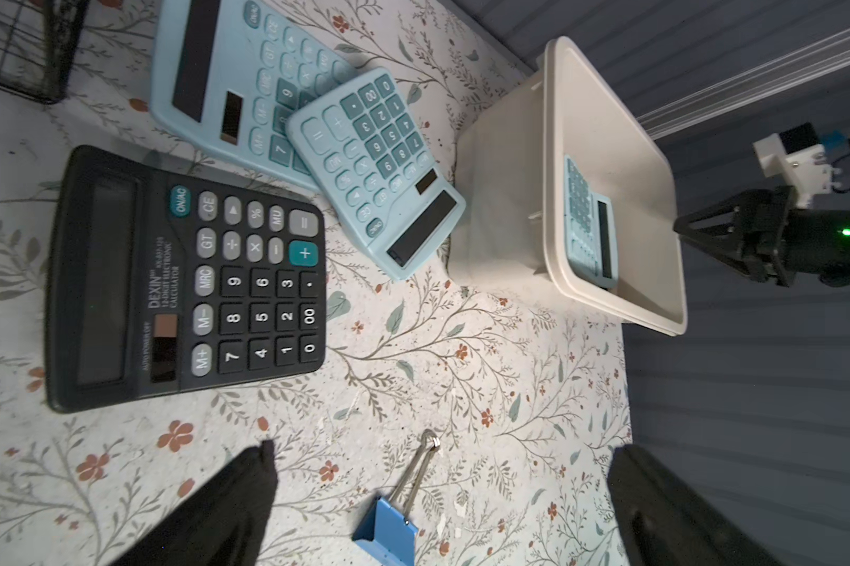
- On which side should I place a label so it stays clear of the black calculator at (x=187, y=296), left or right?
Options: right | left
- right
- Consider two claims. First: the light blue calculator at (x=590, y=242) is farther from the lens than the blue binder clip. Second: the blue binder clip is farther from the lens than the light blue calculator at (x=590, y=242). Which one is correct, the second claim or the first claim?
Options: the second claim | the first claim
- the first claim
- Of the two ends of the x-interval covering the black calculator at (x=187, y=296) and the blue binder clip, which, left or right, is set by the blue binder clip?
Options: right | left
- right
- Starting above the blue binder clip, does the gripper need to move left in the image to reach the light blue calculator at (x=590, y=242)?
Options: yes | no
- no
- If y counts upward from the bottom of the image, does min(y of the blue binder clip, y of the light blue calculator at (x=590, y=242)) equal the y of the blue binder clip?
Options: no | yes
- yes
